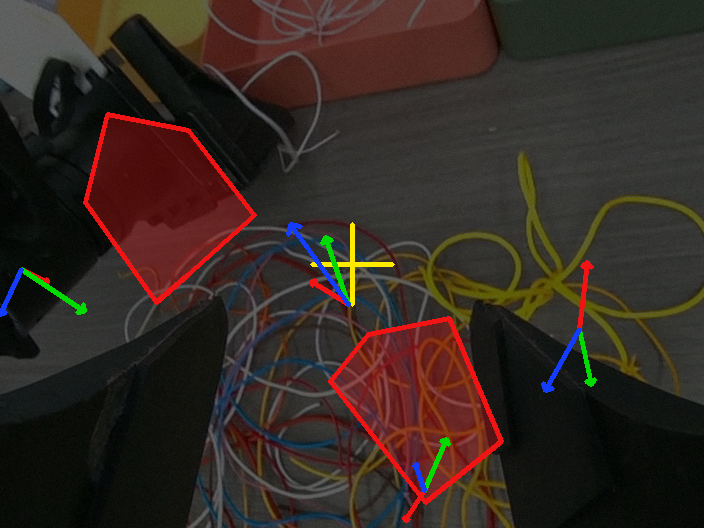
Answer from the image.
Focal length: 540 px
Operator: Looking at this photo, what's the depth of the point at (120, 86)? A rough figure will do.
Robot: 255 millimeters
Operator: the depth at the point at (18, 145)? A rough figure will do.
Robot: 199 millimeters
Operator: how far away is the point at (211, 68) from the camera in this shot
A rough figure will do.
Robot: 350 millimeters
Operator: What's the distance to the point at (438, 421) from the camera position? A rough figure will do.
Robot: 290 millimeters
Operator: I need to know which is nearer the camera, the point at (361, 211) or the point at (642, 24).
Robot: The point at (642, 24)
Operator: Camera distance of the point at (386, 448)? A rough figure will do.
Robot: 299 millimeters
